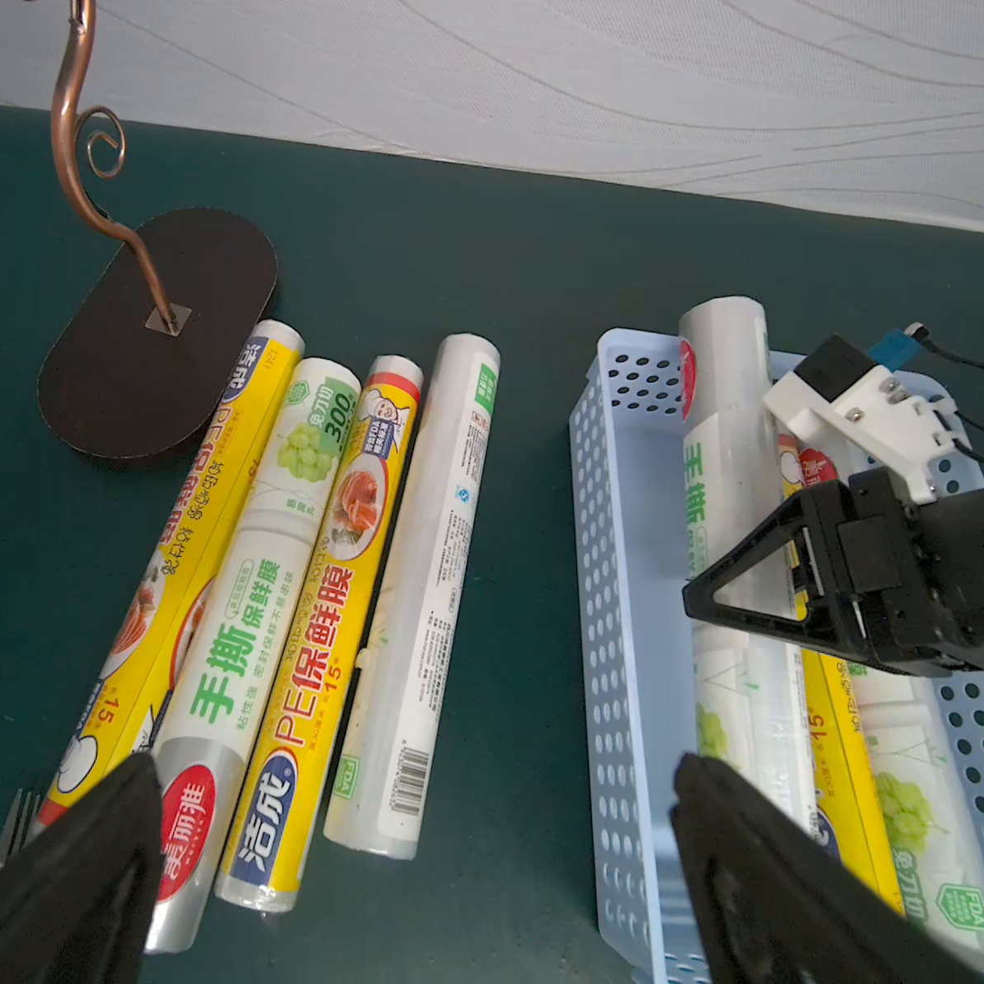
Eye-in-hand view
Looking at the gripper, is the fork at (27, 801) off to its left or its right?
left
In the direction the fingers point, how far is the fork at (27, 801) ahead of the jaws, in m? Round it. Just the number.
0.12
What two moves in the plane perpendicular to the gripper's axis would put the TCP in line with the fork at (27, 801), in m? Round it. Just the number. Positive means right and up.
(-0.21, -0.18)
